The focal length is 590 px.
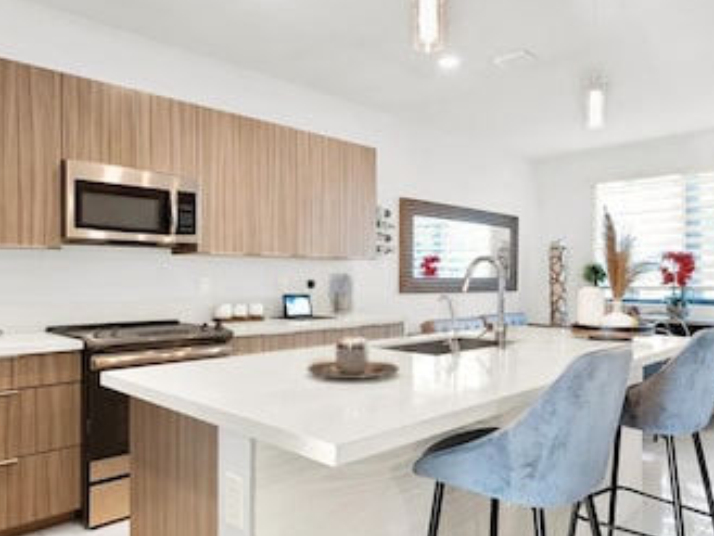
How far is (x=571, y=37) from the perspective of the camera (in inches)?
138

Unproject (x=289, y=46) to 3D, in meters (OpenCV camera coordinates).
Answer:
(-0.41, -1.37, 3.68)

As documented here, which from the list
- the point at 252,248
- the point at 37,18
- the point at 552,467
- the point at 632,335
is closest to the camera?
the point at 552,467

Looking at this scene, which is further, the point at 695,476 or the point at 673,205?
the point at 673,205

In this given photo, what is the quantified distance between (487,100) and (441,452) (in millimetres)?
3883

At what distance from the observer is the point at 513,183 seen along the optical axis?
667cm

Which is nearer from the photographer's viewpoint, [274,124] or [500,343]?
[500,343]

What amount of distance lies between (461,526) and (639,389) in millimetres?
812

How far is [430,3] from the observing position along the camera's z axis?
5.79 ft

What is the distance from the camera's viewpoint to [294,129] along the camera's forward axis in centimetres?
414

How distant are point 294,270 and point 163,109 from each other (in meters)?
1.51

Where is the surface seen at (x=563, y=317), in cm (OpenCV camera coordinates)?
(229, 56, 649)

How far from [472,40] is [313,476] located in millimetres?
2975

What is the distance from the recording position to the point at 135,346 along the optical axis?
9.40 ft

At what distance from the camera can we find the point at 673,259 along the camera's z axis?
544cm

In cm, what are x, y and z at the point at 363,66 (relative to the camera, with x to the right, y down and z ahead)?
(5, -136, 402)

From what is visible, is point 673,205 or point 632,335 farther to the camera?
point 673,205

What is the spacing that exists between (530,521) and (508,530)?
5.9 inches

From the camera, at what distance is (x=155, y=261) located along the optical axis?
367 cm

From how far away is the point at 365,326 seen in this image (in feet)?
14.2

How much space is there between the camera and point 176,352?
300 cm

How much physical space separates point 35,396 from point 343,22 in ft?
8.13

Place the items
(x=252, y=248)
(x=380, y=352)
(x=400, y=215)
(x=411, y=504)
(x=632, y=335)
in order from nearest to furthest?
(x=411, y=504) → (x=380, y=352) → (x=632, y=335) → (x=252, y=248) → (x=400, y=215)
